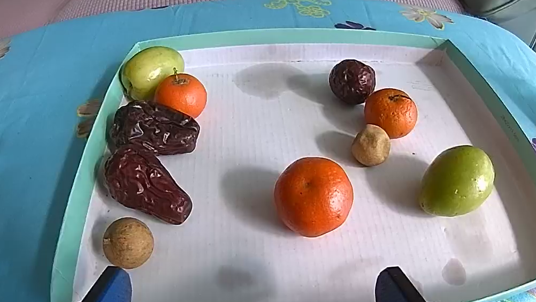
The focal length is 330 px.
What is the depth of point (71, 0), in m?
0.466
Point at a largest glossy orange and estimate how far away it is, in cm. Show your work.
Pixel: (313, 195)
Edge pixels: (277, 211), (349, 180)
Apparent size = √((349 - 277)² + (211 - 180)²) = 78 px
Actual size ≈ 3.8 cm
Distance from the camera = focal length × actual size / apparent size = 330 × 3.8 / 78 = 16.1 cm
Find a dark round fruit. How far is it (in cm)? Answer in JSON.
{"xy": [352, 78], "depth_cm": 21.2}
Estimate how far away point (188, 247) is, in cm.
16.7
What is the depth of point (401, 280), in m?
0.090
